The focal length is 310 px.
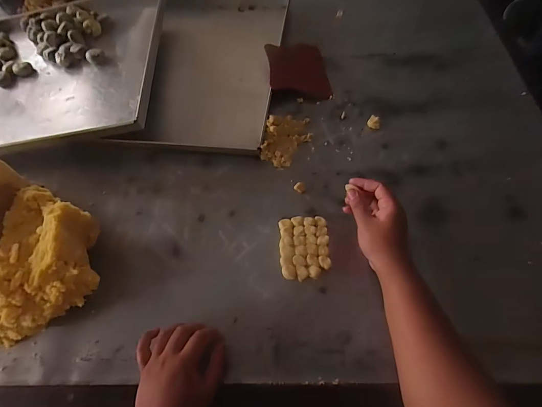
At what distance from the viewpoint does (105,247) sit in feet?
1.758

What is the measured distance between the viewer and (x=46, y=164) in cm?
57.1

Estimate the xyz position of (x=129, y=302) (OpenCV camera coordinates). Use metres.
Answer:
(-0.225, 0.157, 0.494)

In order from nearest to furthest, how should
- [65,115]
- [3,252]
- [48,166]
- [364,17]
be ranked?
[3,252] < [48,166] < [65,115] < [364,17]

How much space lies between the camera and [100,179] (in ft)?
1.967

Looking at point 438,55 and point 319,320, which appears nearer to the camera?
point 319,320

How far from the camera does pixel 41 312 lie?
0.452 m

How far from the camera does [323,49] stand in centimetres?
75.0

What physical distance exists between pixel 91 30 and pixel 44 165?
0.419 m

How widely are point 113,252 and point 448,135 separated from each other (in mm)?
681

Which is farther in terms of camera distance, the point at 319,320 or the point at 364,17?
the point at 364,17

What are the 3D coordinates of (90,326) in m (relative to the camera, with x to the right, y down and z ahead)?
(-0.280, 0.190, 0.482)

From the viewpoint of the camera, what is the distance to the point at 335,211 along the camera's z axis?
538 millimetres

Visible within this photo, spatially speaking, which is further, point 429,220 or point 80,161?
point 80,161

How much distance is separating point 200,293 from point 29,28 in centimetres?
82.9

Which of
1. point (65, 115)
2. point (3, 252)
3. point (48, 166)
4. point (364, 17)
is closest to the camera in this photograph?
point (3, 252)

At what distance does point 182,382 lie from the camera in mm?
385

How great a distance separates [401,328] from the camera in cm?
40.0

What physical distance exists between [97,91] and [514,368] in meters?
0.887

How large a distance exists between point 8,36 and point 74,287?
83.7cm

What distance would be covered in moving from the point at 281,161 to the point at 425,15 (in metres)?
0.588

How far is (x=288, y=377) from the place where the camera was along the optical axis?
0.434 meters

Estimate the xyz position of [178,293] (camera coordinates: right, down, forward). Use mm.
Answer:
(-148, 144, 500)
